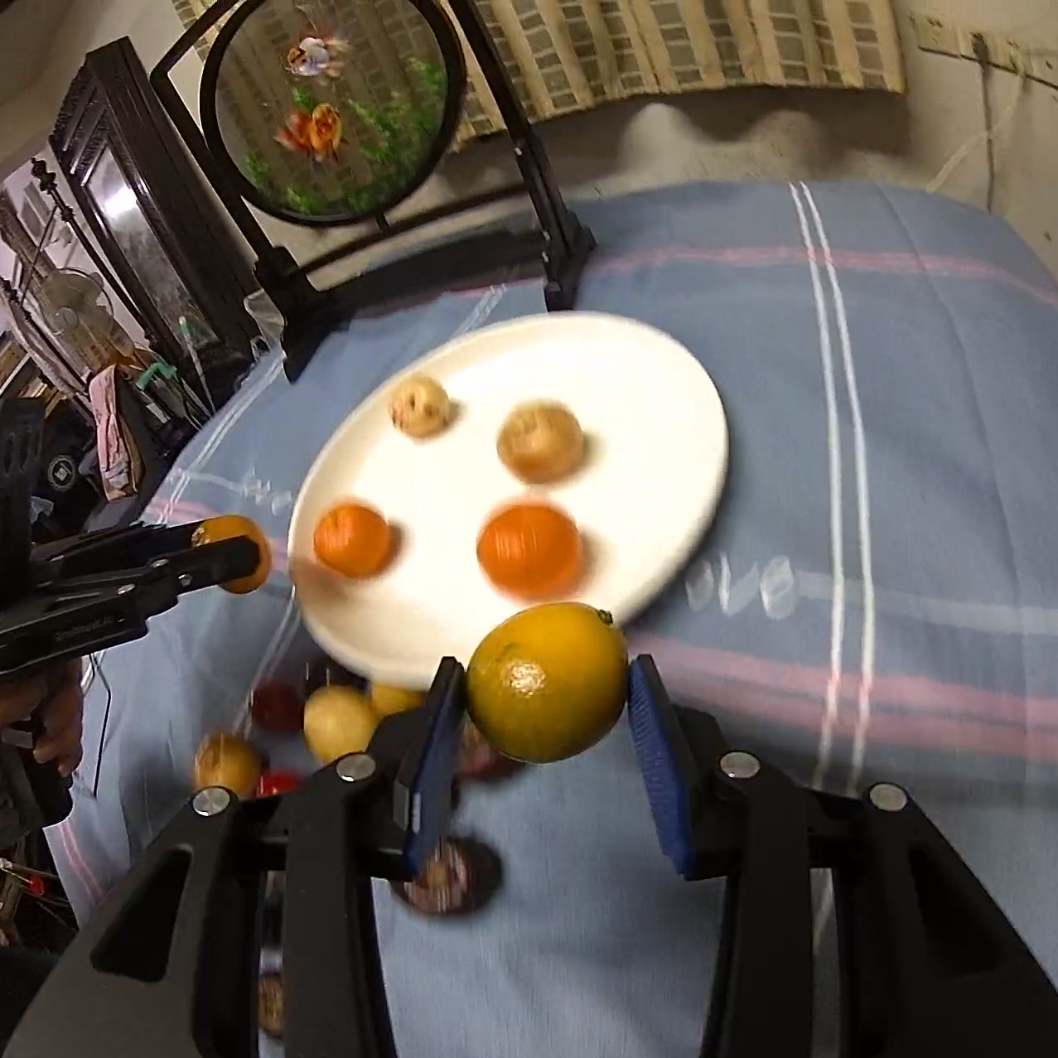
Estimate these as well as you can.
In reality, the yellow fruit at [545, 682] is 3.6cm wide.
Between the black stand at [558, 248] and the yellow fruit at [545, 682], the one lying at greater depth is the black stand.
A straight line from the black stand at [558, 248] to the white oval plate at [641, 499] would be 27.9cm long.
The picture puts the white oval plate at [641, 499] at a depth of 24.6cm.
